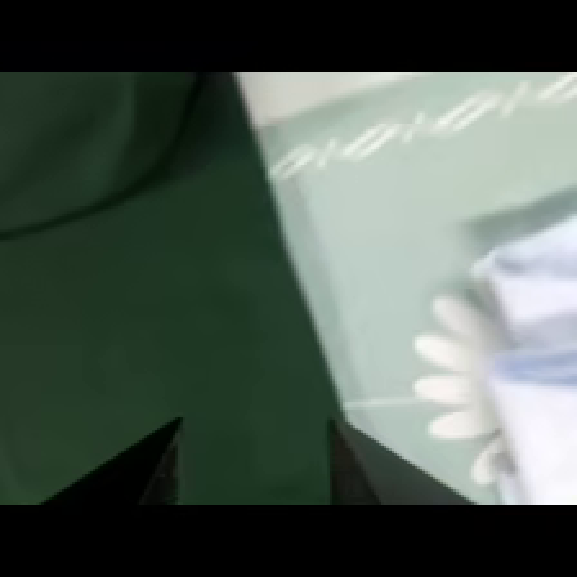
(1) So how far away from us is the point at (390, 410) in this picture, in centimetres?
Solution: 28.4 centimetres.
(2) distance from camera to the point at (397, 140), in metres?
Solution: 0.231 metres.
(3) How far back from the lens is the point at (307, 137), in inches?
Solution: 9.7 inches.
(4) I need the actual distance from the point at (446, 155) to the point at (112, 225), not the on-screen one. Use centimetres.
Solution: 16.4 centimetres.
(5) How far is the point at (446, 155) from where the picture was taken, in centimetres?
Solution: 22.6 centimetres.
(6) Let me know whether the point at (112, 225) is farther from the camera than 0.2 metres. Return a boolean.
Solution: True
